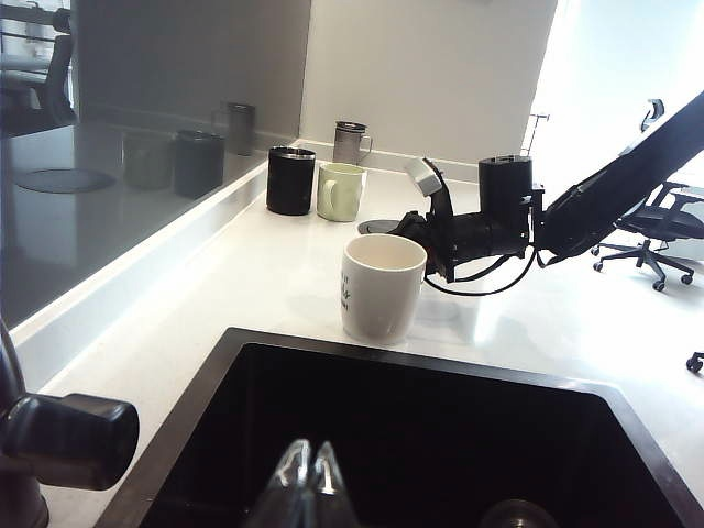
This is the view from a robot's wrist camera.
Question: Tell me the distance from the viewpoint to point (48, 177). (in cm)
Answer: Roughly 39.4 centimeters.

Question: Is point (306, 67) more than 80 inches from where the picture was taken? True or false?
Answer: False.

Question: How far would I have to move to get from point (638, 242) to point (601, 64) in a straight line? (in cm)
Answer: Roughly 127.2 centimeters.

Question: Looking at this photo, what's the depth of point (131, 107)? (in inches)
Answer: Roughly 19.6 inches.

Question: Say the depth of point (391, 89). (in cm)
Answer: Roughly 133.0 centimeters.

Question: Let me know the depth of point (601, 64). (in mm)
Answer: Roughly 3465 millimeters.

